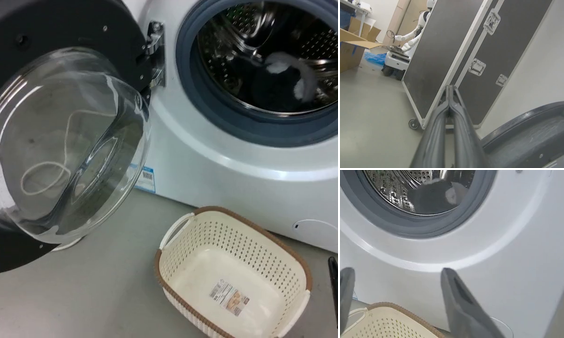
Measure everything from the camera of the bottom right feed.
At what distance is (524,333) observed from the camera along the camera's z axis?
52.6 centimetres

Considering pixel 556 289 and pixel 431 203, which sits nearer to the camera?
pixel 556 289

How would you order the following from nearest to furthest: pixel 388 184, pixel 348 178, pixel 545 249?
pixel 545 249 < pixel 348 178 < pixel 388 184

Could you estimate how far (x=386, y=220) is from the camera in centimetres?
49.1

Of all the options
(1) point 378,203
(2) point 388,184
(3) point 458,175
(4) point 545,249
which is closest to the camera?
(4) point 545,249

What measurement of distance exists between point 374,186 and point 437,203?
167 mm

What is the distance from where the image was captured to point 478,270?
1.504 ft

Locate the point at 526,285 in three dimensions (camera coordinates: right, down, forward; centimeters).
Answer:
(13.2, 5.8, 44.7)

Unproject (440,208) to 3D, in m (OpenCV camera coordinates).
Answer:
(-0.030, -0.112, 0.553)

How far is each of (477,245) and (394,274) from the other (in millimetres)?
233

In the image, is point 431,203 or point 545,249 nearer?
point 545,249

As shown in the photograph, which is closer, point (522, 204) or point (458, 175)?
point (522, 204)

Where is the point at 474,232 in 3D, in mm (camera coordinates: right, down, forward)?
(40, -40, 437)

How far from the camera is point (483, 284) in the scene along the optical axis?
47.8cm

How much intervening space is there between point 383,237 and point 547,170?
13.70 inches

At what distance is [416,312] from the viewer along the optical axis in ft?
2.029

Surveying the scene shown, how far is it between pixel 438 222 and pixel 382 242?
0.167 meters

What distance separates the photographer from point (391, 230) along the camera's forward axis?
497 mm

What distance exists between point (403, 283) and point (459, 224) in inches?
9.04

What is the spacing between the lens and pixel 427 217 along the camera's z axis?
20.72 inches

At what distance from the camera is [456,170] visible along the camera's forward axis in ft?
2.467

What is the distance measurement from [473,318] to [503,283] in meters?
0.387

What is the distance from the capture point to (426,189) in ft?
1.844
